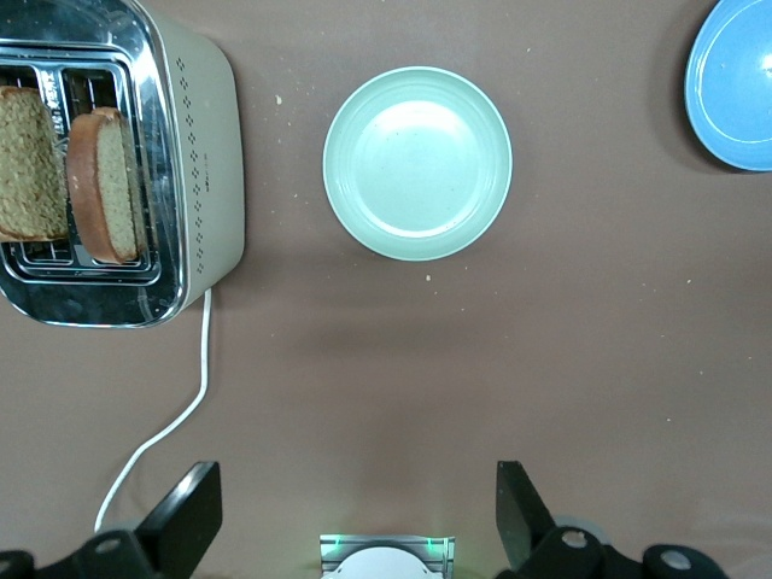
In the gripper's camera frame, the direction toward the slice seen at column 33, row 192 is up.
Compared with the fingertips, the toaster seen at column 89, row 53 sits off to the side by 19.3 cm left.
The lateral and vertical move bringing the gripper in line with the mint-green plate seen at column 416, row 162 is 3.9 cm right and 17.5 cm up.
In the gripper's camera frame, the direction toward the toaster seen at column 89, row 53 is up.
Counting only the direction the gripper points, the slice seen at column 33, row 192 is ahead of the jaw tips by 18.5 cm.
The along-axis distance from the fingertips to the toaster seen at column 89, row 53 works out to 16.7 cm.
